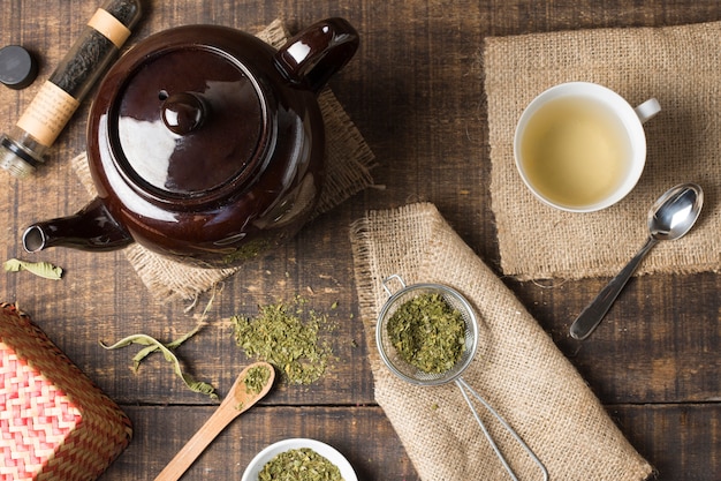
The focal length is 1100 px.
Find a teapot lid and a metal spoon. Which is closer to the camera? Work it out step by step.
Teapot lid: pixel (187, 121), depth ~ 61.1 cm
Metal spoon: pixel (659, 230), depth ~ 77.4 cm
Depths: 61.1 < 77.4
Closer to the camera: teapot lid
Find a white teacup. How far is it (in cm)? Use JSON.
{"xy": [582, 145], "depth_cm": 75.6}
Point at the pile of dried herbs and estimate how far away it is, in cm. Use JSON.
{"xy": [286, 339], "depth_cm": 80.0}
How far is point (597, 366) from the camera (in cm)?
79.1
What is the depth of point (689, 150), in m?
0.779
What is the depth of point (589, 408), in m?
0.769
